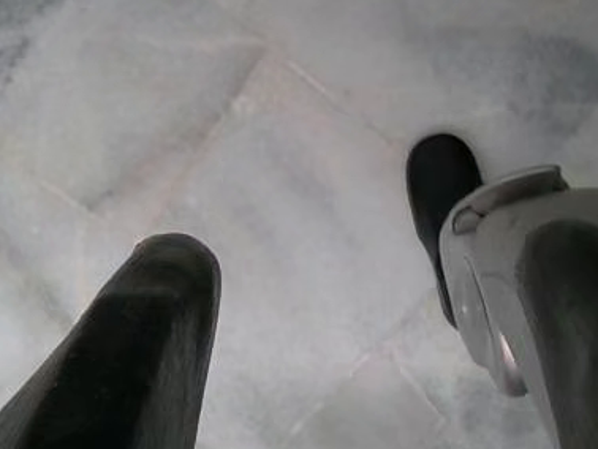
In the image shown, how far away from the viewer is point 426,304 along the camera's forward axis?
0.62 m

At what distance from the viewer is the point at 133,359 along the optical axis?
6.7cm

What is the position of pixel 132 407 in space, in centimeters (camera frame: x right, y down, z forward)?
(-1.6, 1.7, 6.2)

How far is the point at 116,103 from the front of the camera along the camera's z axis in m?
0.64

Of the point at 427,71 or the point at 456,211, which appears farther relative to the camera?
the point at 427,71

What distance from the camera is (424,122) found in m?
0.60

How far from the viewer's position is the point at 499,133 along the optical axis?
0.59 m

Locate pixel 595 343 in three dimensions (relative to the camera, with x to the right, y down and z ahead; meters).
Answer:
(0.035, 0.014, 0.075)

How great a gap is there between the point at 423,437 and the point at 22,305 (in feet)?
1.42

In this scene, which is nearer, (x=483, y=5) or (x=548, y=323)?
(x=548, y=323)

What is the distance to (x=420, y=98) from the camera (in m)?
0.60

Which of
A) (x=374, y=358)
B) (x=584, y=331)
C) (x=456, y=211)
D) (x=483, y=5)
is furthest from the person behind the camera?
(x=374, y=358)

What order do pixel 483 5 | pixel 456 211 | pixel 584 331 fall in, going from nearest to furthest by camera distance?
pixel 584 331 → pixel 456 211 → pixel 483 5

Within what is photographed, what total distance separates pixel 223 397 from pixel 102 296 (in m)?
0.62

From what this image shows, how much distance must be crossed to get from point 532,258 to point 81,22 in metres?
0.61

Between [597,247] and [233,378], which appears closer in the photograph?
[597,247]

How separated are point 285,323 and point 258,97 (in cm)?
22.2

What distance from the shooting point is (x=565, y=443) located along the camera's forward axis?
0.09 m

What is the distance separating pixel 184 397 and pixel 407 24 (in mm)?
557

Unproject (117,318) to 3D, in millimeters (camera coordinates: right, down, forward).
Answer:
(-20, 11, 74)

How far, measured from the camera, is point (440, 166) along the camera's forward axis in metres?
0.58

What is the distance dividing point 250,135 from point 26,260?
26.9 centimetres

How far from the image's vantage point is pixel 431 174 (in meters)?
0.59
